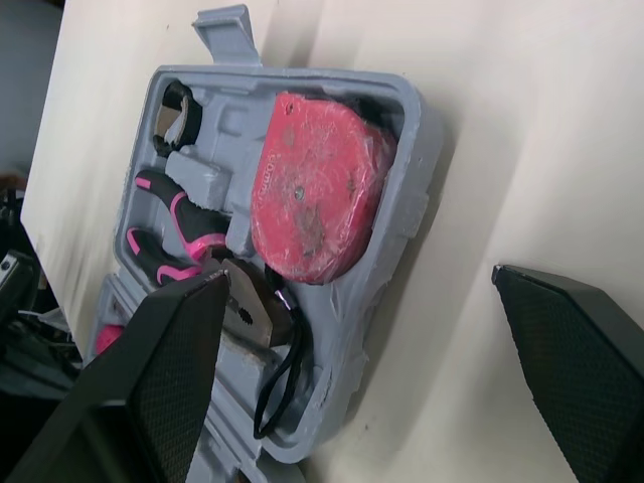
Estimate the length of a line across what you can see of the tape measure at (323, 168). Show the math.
Actual size: about 5.5 cm
Edge pixels: (292, 280), (341, 104)
Size in the image = sqrt((341 - 292)^2 + (280 - 104)^2) = 183 px
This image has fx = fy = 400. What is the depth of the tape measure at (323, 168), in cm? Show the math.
Depth = focal length * actual size / size in the image = 400 * 5.5 / 183 = 12.0 cm
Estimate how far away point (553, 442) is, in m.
0.082
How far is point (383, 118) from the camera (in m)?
0.117
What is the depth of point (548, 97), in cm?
9.2
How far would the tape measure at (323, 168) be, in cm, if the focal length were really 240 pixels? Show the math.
Depth = focal length * actual size / size in the image = 240 * 5.5 / 183 = 7.2 cm
